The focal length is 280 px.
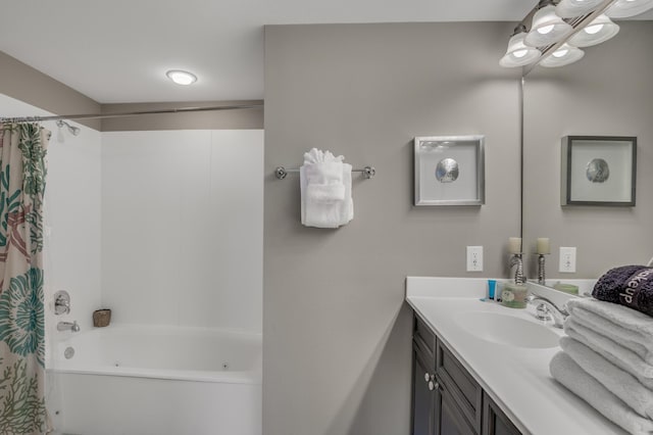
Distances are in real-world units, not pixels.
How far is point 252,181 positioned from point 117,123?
1.34 m

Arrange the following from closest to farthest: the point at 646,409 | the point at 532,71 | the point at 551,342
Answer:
the point at 646,409 → the point at 551,342 → the point at 532,71

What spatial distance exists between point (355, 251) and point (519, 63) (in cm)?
125

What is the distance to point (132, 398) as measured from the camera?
1.67 m

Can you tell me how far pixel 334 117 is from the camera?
153 cm

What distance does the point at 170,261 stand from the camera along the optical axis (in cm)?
244

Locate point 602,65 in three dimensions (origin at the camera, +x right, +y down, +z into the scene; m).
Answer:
(1.07, -0.59, 1.07)

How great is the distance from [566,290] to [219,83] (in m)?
2.49

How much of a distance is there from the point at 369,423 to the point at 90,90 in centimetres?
315

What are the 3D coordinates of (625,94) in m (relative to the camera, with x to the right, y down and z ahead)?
(1.04, -0.43, 0.96)

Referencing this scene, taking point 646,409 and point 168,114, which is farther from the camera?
point 168,114

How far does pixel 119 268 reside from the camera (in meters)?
2.47

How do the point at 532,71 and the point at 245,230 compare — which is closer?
the point at 532,71

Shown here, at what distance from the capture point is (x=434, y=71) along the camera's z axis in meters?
1.52

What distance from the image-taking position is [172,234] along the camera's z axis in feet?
8.00

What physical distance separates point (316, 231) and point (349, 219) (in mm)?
200

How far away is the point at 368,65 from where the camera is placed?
1528 millimetres

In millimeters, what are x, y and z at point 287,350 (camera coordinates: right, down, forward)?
(-215, 729, 1514)

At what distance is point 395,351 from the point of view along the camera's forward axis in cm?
152

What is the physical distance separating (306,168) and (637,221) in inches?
49.7

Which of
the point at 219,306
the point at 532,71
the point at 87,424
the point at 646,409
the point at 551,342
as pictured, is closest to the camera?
the point at 646,409

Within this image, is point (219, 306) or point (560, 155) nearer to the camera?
point (560, 155)

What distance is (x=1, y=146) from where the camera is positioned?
1668 millimetres
